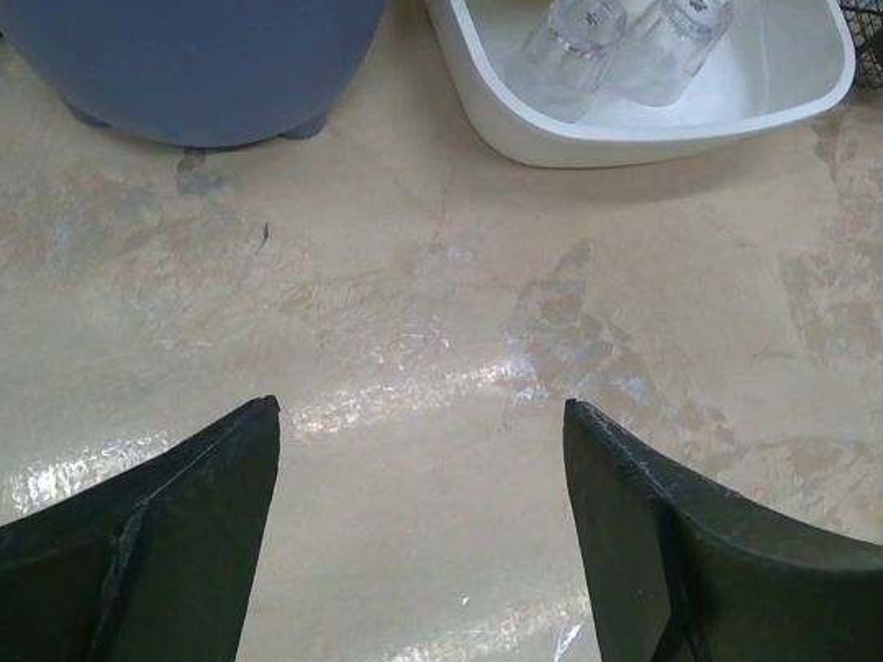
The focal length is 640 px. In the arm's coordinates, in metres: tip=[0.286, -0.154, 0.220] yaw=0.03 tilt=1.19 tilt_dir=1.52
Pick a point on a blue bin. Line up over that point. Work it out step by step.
Blue bin: pixel (187, 27)
Where the gripper would land: (351, 479)
Error right in the picture ~ -0.083 m
Error up in the picture ~ 0.160 m
Picture right, in the arm's axes = (cos(yaw), sin(yaw)) = (cos(0.03), sin(0.03)) = (1.000, 0.030)
Picture up, in the arm's axes = (-sin(yaw), cos(yaw)) = (-0.030, 1.000)
Move = error right * picture right + error up * picture up = -0.083 * (1.000, 0.030) + 0.160 * (-0.030, 1.000) = (-0.088, 0.158) m
Goal = tip + move = (0.286, -0.154) + (-0.088, 0.158) = (0.198, 0.004) m
Length of the move = sqrt((-0.088)**2 + 0.158**2) = 0.181 m
Lined up to begin with (within 0.02 m)? 0.181 >= 0.02, so no
